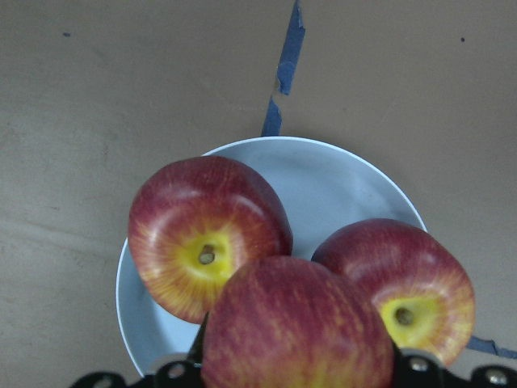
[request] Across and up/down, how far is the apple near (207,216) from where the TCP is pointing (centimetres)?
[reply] 3.4 cm to the left, 4.8 cm up
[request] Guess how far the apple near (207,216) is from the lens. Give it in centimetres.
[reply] approx. 15.7 cm
